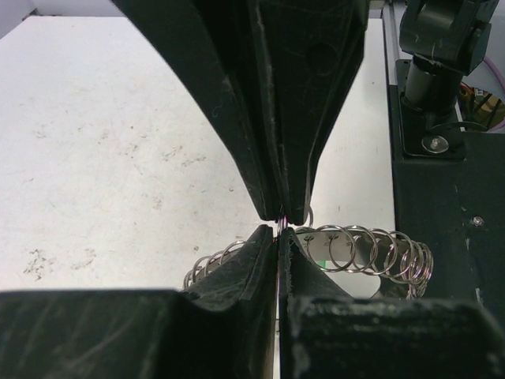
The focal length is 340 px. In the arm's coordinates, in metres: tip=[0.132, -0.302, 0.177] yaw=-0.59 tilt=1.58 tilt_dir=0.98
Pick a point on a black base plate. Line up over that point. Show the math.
Black base plate: at (469, 237)
Where the gripper would land: (277, 232)
Offset right in the image ≈ 0.171 m
Offset up in the image ≈ 0.097 m
Image right, in the arm's axes = (cos(yaw), sin(yaw)) = (cos(-0.59), sin(-0.59)) = (0.831, -0.556)
Image up, in the arm's axes = (-sin(yaw), cos(yaw)) = (0.556, 0.831)
Move = offset right × image right + offset up × image up = 0.171 × (0.831, -0.556) + 0.097 × (0.556, 0.831) = (0.196, -0.014) m
Target = tip + move = (0.132, -0.302) + (0.196, -0.014) = (0.328, -0.316) m
Distance to move = √(0.196² + (-0.014)²) = 0.196 m
Lined up to begin with (within 0.02 m)? 0.196 ≥ 0.02, so no
